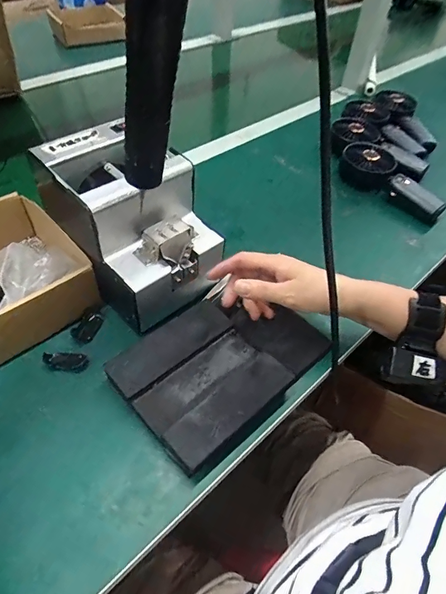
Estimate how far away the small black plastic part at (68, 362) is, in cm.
42.3
